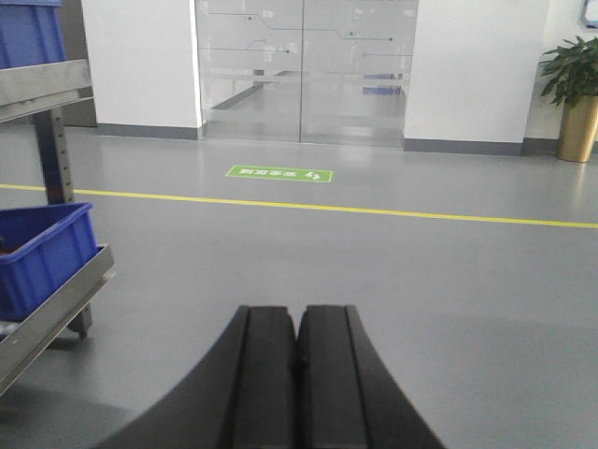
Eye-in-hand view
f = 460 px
### What is the true 3D distance from the surface at (53, 374) to the blue plastic bin at (42, 257)?
Options: 0.27 m | 0.46 m | 0.15 m | 0.09 m
0.46 m

### Tell which is farther away: the blue plastic bin at (42, 257) or the surface at (55, 350).
Options: the blue plastic bin at (42, 257) | the surface at (55, 350)
the surface at (55, 350)

### Estimate the camera's range to the surface at (525, 183).
Options: 8.78 m | 3.13 m | 5.25 m
3.13 m

